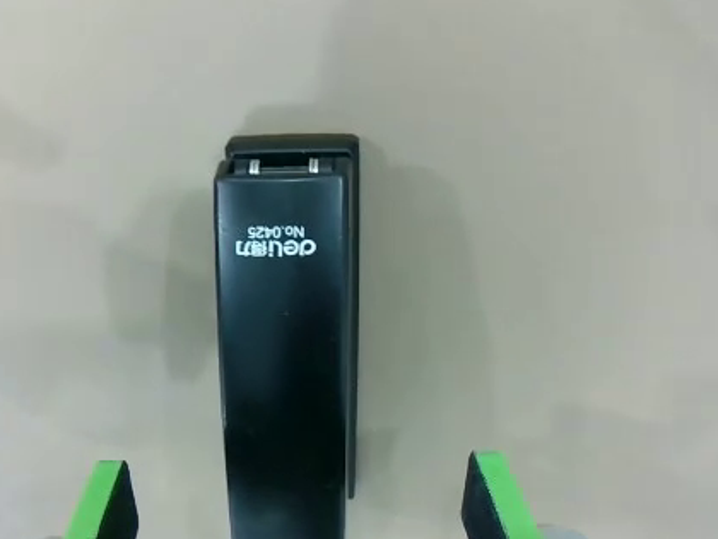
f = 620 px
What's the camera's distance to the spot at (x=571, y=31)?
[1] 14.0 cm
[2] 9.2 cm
[1] 14.0 cm
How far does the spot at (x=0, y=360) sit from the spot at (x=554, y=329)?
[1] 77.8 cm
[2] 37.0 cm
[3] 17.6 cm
[3] 17.6 cm
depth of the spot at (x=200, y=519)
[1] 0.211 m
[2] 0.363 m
[1] 0.211 m
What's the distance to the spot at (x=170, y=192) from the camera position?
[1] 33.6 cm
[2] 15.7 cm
[2] 15.7 cm
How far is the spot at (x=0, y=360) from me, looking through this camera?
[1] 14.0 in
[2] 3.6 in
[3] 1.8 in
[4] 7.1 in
[4] 7.1 in
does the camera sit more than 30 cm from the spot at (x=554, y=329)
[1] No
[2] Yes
[1] No
